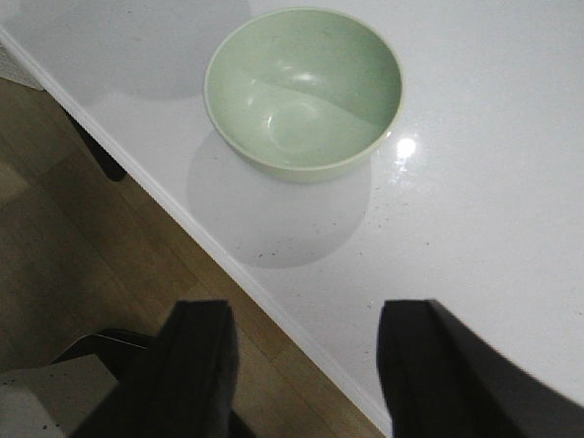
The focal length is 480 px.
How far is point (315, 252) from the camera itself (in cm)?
33.8

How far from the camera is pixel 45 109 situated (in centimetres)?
130.4

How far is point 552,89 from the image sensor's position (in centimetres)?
39.0

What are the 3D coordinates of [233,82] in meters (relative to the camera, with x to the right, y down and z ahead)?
(-0.042, -0.097, 0.342)

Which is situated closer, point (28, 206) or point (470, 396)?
point (470, 396)

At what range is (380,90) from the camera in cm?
33.8

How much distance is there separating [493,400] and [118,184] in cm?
123.5

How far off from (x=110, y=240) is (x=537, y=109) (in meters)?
1.002

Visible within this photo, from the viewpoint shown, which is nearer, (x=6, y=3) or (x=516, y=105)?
(x=516, y=105)

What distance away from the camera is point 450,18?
0.420 meters

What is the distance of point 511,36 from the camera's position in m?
0.411

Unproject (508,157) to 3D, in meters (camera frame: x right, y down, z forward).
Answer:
(0.163, -0.046, 0.366)

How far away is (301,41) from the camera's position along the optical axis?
35.6cm

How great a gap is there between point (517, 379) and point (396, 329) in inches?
0.97

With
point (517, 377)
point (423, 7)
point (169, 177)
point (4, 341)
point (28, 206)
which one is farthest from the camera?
point (28, 206)

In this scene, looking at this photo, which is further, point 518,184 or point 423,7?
point 423,7

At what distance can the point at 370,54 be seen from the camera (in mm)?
340

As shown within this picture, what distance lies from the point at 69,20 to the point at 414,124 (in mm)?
308

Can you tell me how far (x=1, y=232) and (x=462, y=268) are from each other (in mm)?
1163

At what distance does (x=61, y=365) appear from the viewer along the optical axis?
0.775 m

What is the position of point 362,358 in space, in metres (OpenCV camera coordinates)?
(0.045, 0.088, 0.310)

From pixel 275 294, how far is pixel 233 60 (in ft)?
0.538

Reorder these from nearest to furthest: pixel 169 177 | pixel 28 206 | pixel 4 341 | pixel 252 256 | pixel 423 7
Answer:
pixel 252 256
pixel 169 177
pixel 423 7
pixel 4 341
pixel 28 206
